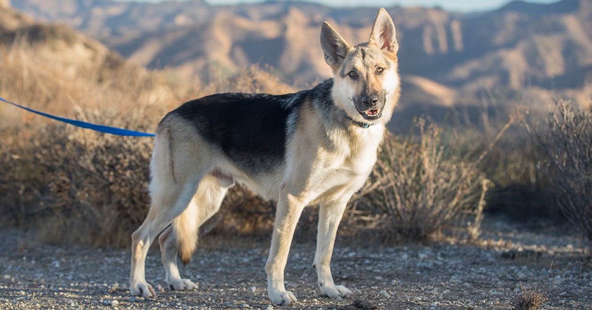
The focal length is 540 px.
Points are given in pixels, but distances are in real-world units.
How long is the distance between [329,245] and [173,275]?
1.51m

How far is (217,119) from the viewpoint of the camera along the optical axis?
482cm

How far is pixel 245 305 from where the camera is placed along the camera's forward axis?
172 inches

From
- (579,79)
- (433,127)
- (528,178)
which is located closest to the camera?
(433,127)

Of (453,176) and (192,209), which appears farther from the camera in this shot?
(453,176)

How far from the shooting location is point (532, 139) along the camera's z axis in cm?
595

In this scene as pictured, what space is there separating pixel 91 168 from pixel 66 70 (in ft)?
33.0

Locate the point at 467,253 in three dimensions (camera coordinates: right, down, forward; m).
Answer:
(2.03, 1.16, 6.34)

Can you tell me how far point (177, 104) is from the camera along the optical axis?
26.2ft

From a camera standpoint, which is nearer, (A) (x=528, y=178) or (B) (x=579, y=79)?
(A) (x=528, y=178)

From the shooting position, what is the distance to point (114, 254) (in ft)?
21.5

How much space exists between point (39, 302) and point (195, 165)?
1.69 meters

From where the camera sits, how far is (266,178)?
467 cm

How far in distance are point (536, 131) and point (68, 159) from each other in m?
5.81

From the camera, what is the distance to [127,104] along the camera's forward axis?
351 inches

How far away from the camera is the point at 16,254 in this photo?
6.53 metres

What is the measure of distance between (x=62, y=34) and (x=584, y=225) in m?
21.1

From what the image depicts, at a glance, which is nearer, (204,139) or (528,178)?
(204,139)

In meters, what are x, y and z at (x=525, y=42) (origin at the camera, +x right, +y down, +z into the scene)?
(27.32, -13.38, 63.75)

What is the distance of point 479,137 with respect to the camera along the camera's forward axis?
10430mm

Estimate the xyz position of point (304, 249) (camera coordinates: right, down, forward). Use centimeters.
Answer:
(10, 117, 663)

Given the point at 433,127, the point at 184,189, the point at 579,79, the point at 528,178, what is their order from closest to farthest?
the point at 184,189 < the point at 433,127 < the point at 528,178 < the point at 579,79

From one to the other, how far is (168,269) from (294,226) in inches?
57.3
